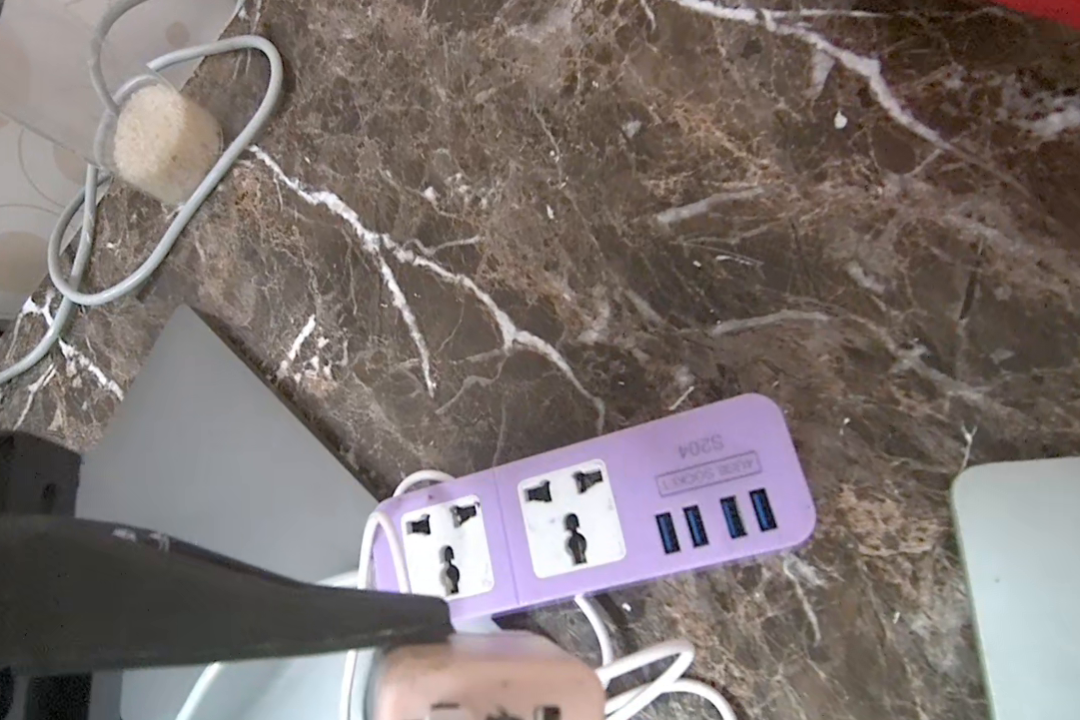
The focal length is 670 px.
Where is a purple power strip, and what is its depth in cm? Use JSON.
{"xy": [674, 495], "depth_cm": 23.1}
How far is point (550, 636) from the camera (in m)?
0.275
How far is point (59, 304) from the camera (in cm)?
48.9
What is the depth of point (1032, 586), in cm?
20.0
